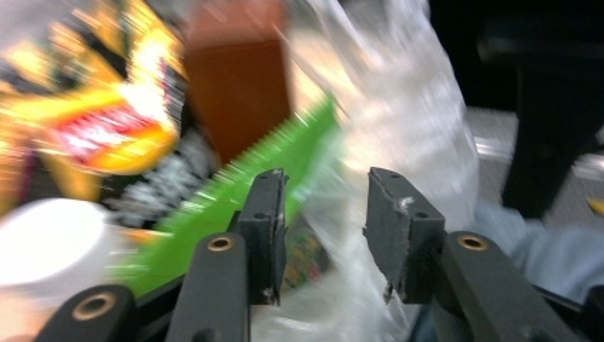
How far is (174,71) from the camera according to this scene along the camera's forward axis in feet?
0.620

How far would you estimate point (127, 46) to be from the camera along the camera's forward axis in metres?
0.182

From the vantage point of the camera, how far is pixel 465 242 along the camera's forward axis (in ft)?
0.226

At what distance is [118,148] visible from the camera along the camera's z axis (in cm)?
16.3

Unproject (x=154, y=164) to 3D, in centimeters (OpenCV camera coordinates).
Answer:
(-8.2, -0.4, 17.1)

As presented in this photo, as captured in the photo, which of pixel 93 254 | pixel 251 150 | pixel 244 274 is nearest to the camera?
pixel 244 274

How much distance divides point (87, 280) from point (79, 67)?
0.434 ft

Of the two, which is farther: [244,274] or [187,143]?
[187,143]

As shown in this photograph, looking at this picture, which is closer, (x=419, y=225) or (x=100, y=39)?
(x=419, y=225)

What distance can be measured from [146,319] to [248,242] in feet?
0.085

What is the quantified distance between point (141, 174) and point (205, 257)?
4.82 inches

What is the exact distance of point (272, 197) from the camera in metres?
0.086

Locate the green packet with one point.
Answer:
[235, 207]

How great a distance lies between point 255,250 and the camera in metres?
0.075

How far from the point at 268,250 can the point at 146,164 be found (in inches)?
4.85

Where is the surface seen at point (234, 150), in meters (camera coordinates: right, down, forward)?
(-0.041, -0.013, 0.187)

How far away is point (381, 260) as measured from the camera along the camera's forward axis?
9.2cm

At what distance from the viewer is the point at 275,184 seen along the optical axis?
94 millimetres
